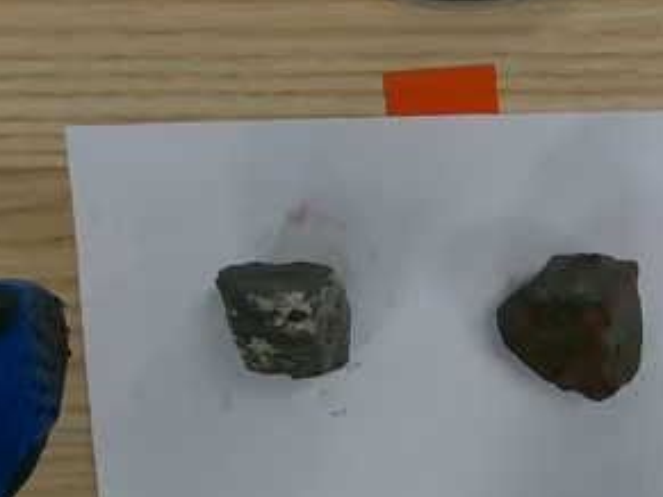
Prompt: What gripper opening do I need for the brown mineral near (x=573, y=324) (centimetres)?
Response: 2.5 cm

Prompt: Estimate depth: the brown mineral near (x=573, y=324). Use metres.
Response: 0.150 m

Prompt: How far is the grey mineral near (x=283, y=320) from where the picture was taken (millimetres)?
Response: 146 mm

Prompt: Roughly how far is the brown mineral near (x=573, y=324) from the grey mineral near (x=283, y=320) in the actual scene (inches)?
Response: 1.9 in

